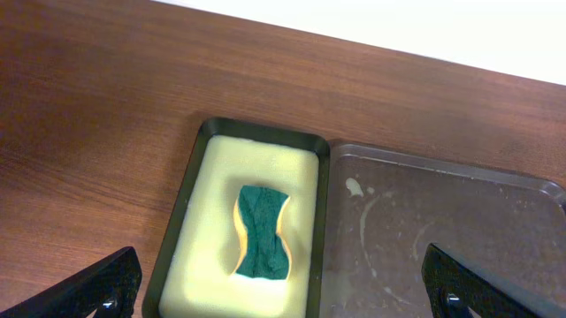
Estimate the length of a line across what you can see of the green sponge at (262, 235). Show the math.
True size ≈ 11.1 cm
Opposite edges: (262, 277), (264, 186)
Size in the image = √((264 − 262)² + (277 − 186)²) = 91 px
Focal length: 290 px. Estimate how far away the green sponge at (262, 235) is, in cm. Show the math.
Depth = focal length × true size ÷ size in the image = 290 × 11.1 ÷ 91 = 35.4 cm
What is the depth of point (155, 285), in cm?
32.8
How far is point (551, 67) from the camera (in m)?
0.584
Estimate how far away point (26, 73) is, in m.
0.464
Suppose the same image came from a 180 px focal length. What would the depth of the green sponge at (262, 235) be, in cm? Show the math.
Depth = focal length × true size ÷ size in the image = 180 × 11.1 ÷ 91 = 22.0 cm
